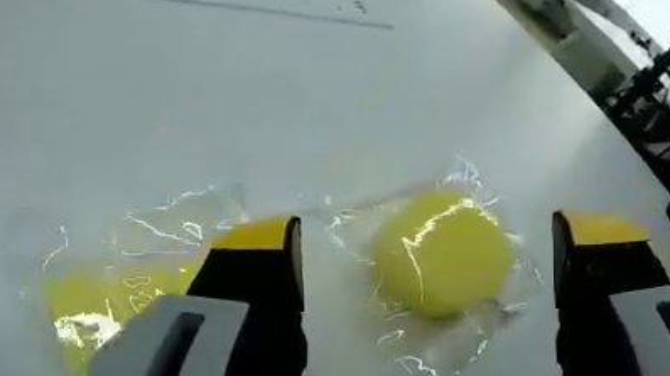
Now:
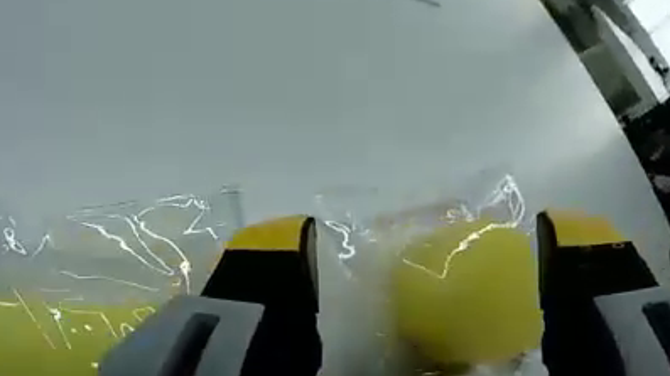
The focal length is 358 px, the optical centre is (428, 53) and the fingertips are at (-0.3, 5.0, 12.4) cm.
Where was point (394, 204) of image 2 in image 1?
[373, 189]
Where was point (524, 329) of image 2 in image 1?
[495, 282]
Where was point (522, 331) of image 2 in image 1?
[495, 284]
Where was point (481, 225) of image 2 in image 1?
[451, 199]
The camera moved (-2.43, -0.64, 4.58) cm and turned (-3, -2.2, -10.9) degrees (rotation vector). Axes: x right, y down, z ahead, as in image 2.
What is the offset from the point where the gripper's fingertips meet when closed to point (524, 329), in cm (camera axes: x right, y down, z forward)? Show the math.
In image 1: (495, 282)
Lens distortion: too large to triangulate
Estimated depth ≈ 13.0 cm
Right of the camera ≈ 4.6 cm
Down from the camera ≈ 13.4 cm
Offset = (right, down, depth) - fingertips = (4.6, 13.4, 13.0) - (-0.3, 5.0, 12.4) = (4.9, 8.4, 0.6) cm
Between the fingers? no
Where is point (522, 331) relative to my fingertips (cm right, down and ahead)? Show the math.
In image 1: (495, 284)
Lens distortion: too large to triangulate
Estimated depth ≈ 12.9 cm
Right of the camera ≈ 4.5 cm
Down from the camera ≈ 13.4 cm
Offset = (right, down, depth) - fingertips = (4.5, 13.4, 12.9) - (-0.3, 5.0, 12.4) = (4.8, 8.4, 0.5) cm
Between the fingers? no
